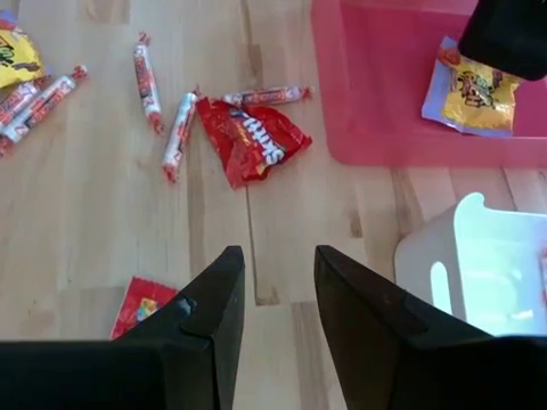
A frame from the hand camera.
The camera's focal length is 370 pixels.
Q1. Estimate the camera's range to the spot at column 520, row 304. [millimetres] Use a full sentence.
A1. From the lens, the spot at column 520, row 304 is about 291 millimeters away.

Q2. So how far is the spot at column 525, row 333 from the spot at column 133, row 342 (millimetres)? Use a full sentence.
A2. The real-world distance between the spot at column 525, row 333 and the spot at column 133, row 342 is approximately 332 millimeters.

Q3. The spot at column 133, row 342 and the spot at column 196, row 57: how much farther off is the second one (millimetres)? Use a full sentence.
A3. The camera's distance to the spot at column 196, row 57 is greater than its distance to the spot at column 133, row 342 by 273 millimeters.

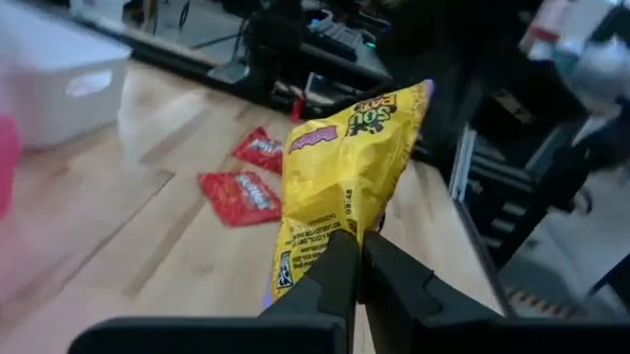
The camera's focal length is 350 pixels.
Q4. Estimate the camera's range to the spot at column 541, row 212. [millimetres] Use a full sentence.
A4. From the lens, the spot at column 541, row 212 is about 639 millimeters away.

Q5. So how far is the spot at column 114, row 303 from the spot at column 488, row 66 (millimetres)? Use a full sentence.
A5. The real-world distance between the spot at column 114, row 303 and the spot at column 488, row 66 is approximately 268 millimeters.

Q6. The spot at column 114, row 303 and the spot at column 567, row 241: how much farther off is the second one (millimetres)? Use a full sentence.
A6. The camera's distance to the spot at column 567, row 241 is greater than its distance to the spot at column 114, row 303 by 2453 millimeters.

